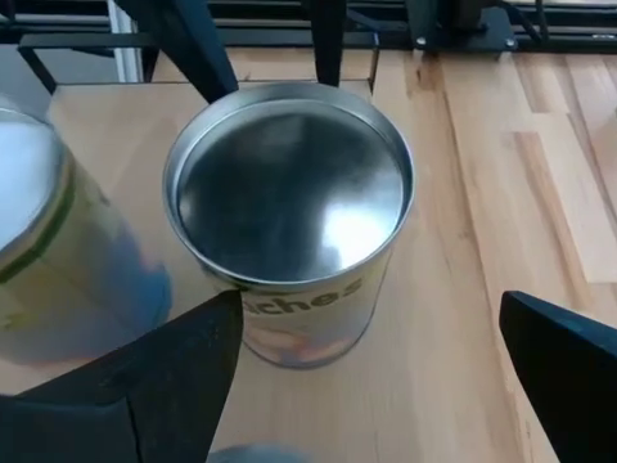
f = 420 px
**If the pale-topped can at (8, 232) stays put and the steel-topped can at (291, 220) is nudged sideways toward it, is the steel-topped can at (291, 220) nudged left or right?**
Left.

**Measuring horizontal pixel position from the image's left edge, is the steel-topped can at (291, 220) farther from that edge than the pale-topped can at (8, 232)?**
Yes.

